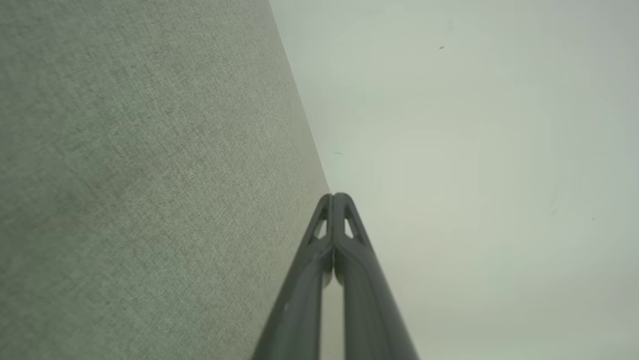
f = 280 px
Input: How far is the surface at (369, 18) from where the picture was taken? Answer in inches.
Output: 17.0 inches
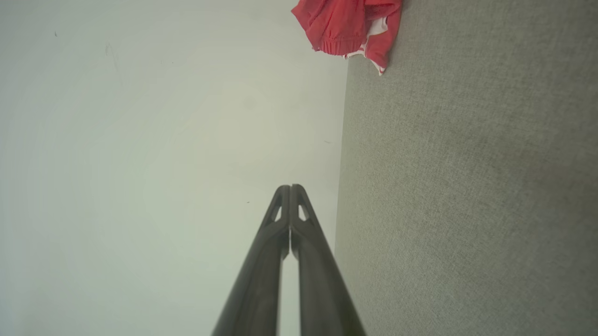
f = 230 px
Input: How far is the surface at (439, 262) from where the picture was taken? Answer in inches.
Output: 7.3 inches
